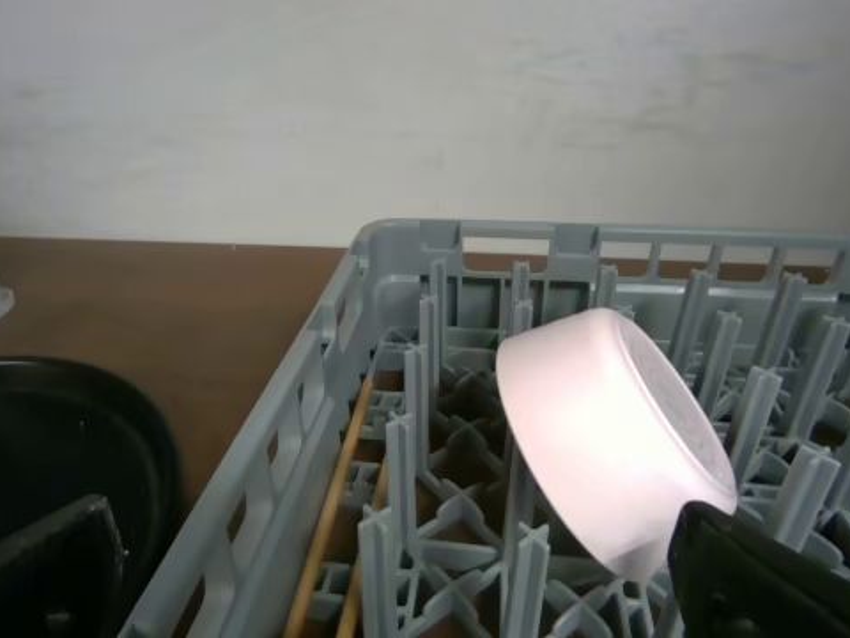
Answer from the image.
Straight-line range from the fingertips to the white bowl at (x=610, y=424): 14.4 centimetres.
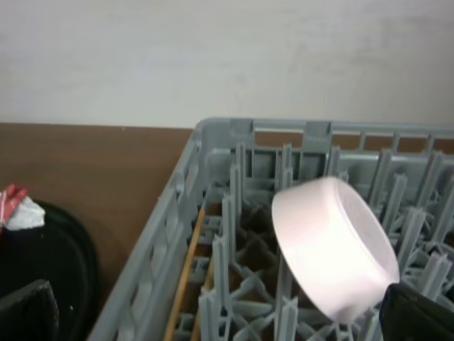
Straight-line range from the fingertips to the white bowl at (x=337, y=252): 16.3 centimetres.
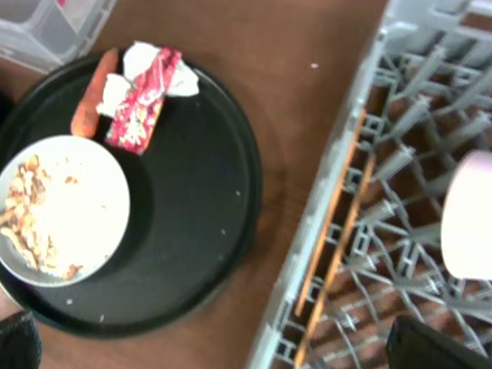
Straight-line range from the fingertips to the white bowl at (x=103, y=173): 38.7 centimetres.
